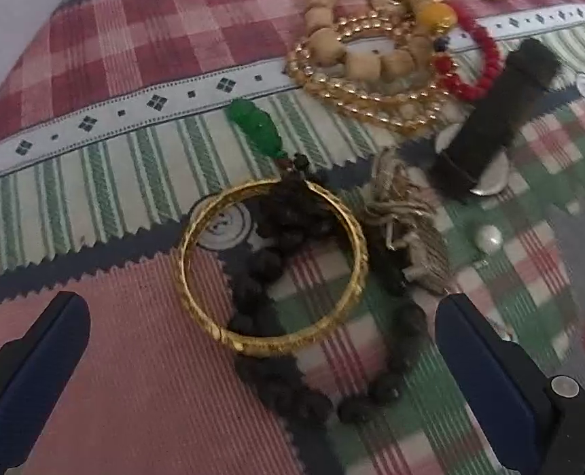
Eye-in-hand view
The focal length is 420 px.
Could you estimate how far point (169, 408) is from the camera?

approx. 0.130 m

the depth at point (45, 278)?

approx. 0.139 m

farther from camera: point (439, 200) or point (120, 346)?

point (439, 200)

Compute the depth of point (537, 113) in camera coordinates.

approx. 0.197 m

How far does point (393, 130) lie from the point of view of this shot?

approx. 0.183 m

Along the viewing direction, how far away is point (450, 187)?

approx. 0.165 m

